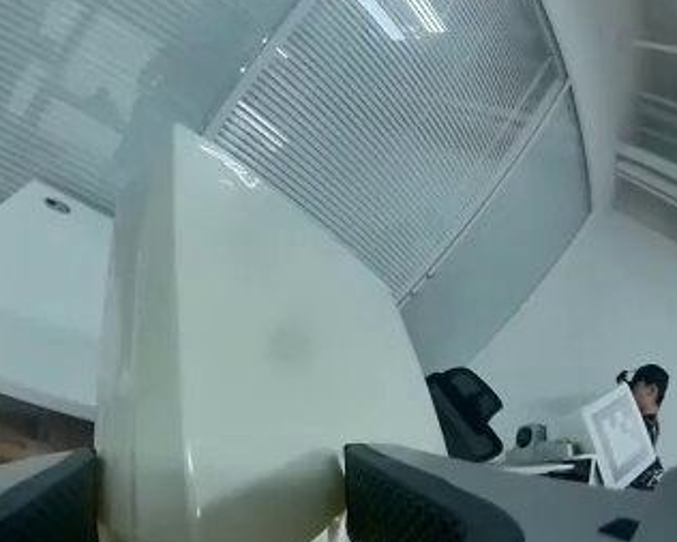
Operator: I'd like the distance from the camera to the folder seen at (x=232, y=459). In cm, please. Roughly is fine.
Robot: 6
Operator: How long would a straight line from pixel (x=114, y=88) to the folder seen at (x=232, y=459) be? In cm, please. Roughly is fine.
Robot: 87
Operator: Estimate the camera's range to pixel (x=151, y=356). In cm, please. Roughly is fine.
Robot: 7
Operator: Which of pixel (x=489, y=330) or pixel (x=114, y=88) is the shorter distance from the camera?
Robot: pixel (x=114, y=88)
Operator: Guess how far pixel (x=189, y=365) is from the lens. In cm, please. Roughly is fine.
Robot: 7
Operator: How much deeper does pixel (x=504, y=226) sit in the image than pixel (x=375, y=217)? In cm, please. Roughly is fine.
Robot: 42
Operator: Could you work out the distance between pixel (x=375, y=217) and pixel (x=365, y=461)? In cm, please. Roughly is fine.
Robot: 116
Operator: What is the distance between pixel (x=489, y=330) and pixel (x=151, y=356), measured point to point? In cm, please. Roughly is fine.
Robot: 230
